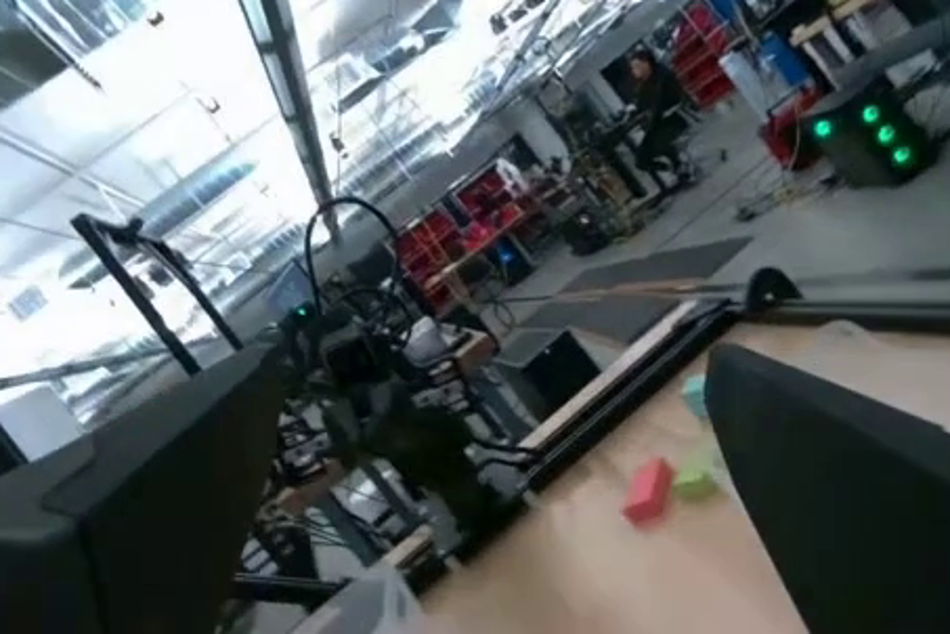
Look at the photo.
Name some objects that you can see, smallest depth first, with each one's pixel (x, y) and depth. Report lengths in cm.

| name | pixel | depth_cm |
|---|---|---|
| green block | [695, 483] | 51.6 |
| red block | [646, 498] | 53.7 |
| black computer tower | [544, 370] | 258.7 |
| black floor mat | [703, 261] | 417.7 |
| black floor mat | [621, 320] | 422.2 |
| red storage bin | [781, 137] | 447.0 |
| black computer tower | [508, 259] | 556.7 |

